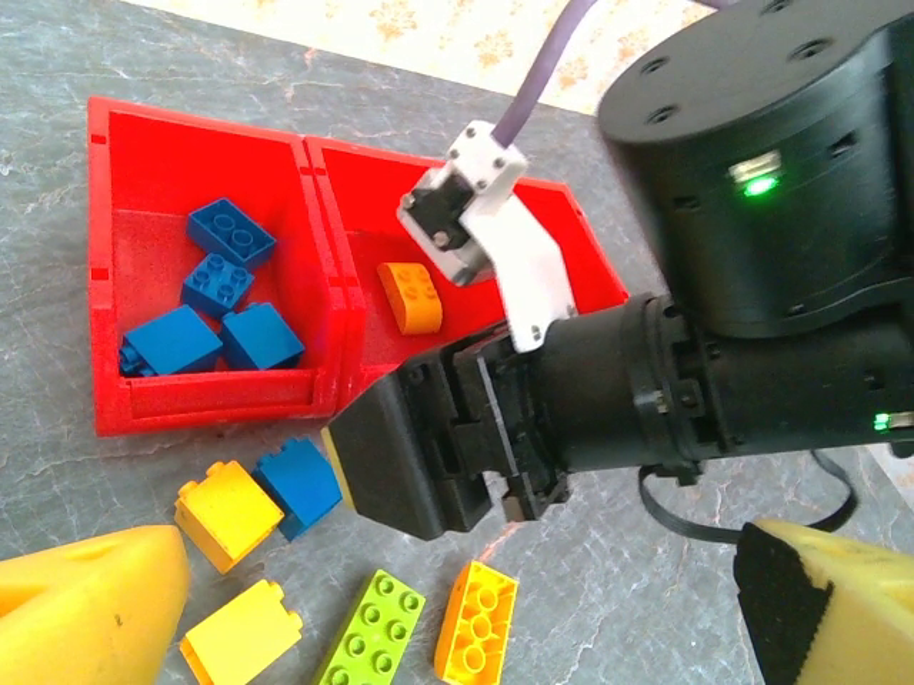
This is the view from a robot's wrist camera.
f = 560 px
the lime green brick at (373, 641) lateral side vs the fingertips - left
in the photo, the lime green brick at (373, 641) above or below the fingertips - below
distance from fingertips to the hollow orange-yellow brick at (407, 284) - 33.8 centimeters
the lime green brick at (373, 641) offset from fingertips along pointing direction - 11.6 centimeters
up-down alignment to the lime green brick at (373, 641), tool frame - down 18.3 centimeters
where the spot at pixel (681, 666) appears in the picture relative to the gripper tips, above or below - below
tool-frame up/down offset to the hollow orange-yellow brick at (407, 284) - down 7.1 centimeters
